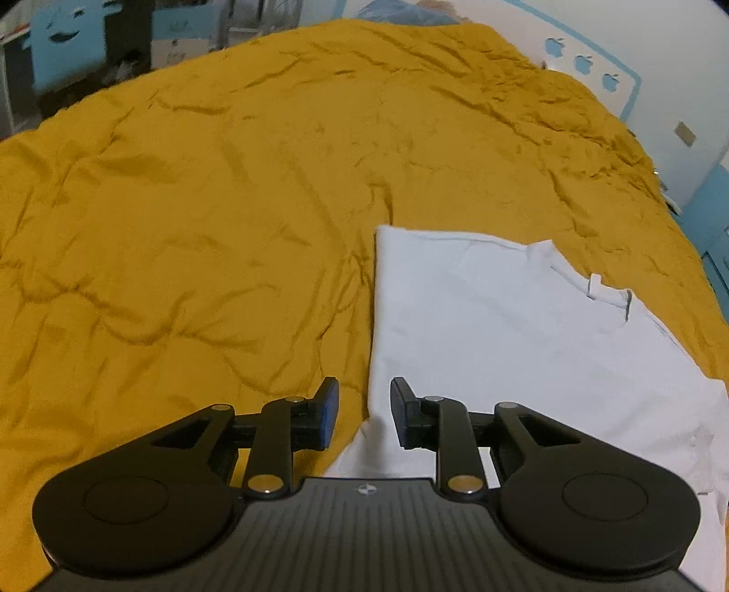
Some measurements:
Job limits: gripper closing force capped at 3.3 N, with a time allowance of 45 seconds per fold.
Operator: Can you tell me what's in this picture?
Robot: A black two-fingered gripper is held over a white garment spread out on a bed with a wrinkled mustard-yellow cover.
Operator: Could you estimate how far the mustard-yellow bedspread at pixel 205,205 is from the camera?
Robot: 10.9 inches
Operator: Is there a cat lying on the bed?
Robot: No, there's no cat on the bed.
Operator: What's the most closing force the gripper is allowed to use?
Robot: The gripper's closing force is capped at 3.3 N.
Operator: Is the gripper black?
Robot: Yes, it's black.
